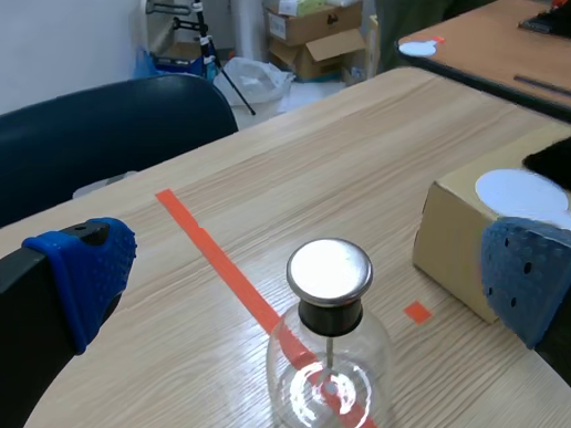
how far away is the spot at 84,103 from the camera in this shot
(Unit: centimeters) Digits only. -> 62.2
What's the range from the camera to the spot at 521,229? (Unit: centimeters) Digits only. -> 9.3
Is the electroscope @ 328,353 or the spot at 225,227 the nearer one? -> electroscope @ 328,353
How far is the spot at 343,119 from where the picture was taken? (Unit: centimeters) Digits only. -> 67.0
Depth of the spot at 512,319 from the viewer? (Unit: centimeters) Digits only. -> 9.7
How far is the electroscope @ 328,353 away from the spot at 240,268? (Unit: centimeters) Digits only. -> 19.8
